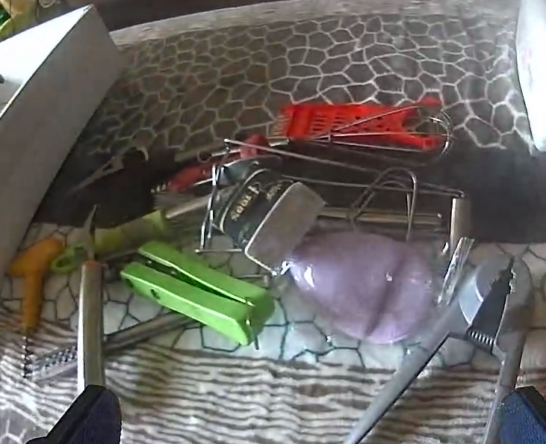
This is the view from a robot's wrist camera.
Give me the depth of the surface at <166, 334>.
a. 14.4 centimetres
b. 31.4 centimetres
b
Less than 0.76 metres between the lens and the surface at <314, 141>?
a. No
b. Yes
b
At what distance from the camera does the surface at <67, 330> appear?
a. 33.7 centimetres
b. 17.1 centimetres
a
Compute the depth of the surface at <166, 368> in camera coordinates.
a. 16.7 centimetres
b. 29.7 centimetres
b
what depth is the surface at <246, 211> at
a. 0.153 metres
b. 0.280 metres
b
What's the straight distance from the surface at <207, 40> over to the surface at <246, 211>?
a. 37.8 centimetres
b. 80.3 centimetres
a
